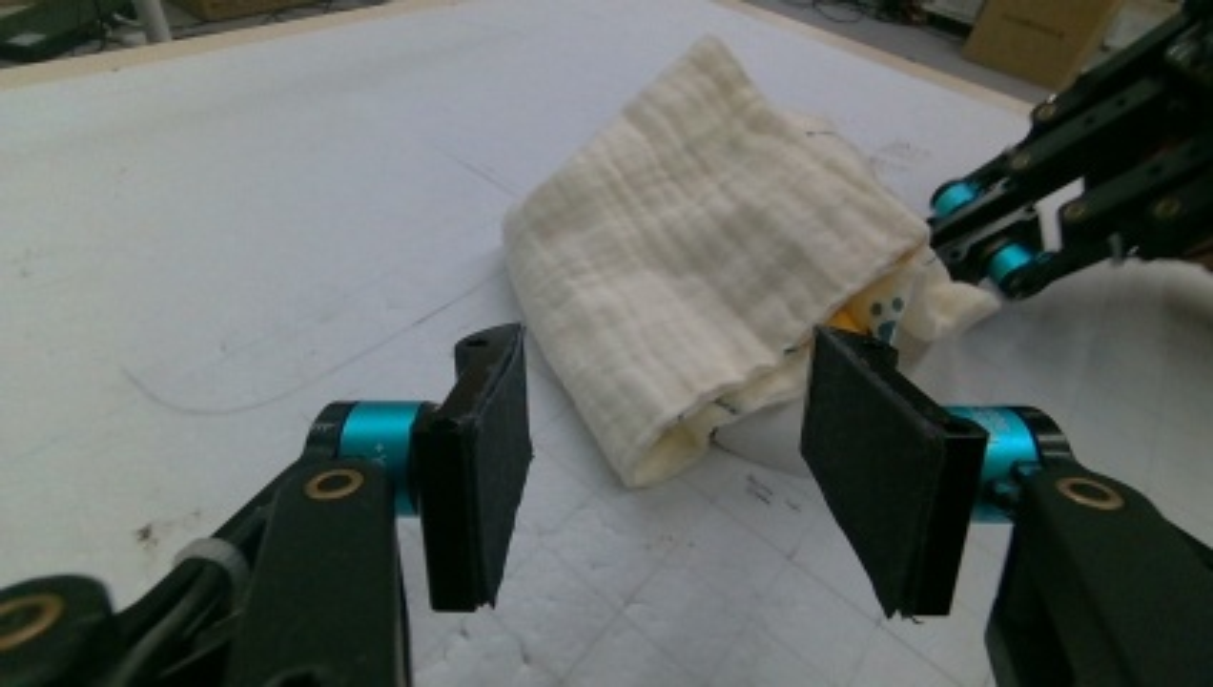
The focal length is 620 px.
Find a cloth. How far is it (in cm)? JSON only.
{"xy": [713, 233], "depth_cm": 17.9}
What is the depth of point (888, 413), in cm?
8.0
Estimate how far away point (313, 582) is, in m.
0.06
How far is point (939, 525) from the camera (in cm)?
7.1
